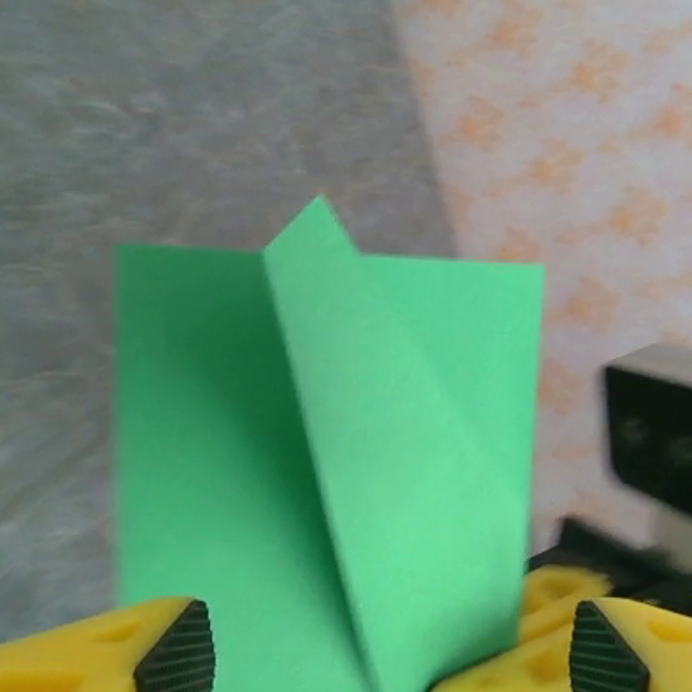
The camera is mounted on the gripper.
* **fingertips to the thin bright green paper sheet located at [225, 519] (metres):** 0.055
